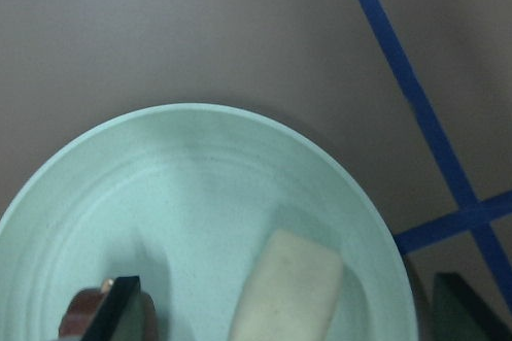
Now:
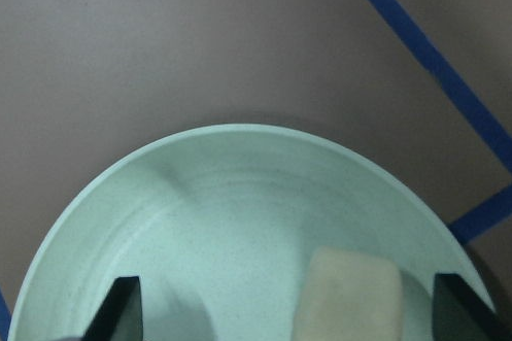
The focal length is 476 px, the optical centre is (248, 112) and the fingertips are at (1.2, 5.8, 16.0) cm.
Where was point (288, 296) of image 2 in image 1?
[242, 267]
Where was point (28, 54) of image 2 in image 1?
[53, 1]
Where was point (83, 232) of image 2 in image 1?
[73, 173]
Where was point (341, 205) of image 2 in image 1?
[306, 198]
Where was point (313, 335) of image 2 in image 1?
[258, 299]
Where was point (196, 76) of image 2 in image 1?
[203, 57]
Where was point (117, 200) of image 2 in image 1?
[110, 151]
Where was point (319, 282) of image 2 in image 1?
[273, 257]
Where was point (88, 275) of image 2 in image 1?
[68, 212]
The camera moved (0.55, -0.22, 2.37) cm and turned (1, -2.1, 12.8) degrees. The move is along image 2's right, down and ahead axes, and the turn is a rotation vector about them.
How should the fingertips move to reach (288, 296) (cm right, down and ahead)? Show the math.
Match in image 1: (242, 267)
Lens distortion: small
With the camera's turn undone = (242, 267) rotated by (-1, 2.1, -12.8) degrees = (295, 272)
Parallax in y = 272 - 296 = -24 px
Pixels from centre = 272 - 112 = 160 px
Depth = (focal length · move down - pixels from centre · move ahead) / parallax = (476 · (-0.22) - 160 · 2.37) / (-24) = (-104.72 - 379.2) / (-24) = -483.92 / (-24) = 20.2 cm
Right of the camera = (x - centre x) · depth / focal length = (288 - 248) · 20.2 / 476 = 1.7 cm
Down from the camera = (y - centre y) · depth / focal length = (296 - 112) · 20.2 / 476 = 7.8 cm
Offset = (right, down, depth) - fingertips = (1.7, 7.8, 20.2) - (1.2, 5.8, 16.0) = (0.5, 2.0, 4.2) cm
Between the fingers? no
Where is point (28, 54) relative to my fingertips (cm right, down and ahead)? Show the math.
Match in image 1: (53, 1)
Lens distortion: small
With the camera's turn undone = (53, 1) rotated by (-1, 2.1, -12.8) degrees = (55, 54)
Parallax in x = 55 - 28 = 27 px
Pixels from centre = 55 - 248 = -193 px
Depth = (focal length · move right - pixels from centre · move ahead) / parallax = (476 · 0.55 - (-193) · 2.37) / 27 = (261.8 - (-457.41)) / 27 = 719.21 / 27 = 26.6 cm
Right of the camera = (x - centre x) · depth / focal length = (28 - 248) · 26.6 / 476 = -12.3 cm
Down from the camera = (y - centre y) · depth / focal length = (54 - 112) · 26.6 / 476 = -3.2 cm
Offset = (right, down, depth) - fingertips = (-12.3, -3.2, 26.6) - (1.2, 5.8, 16.0) = (-13.5, -9.0, 10.6) cm
Between the fingers? no
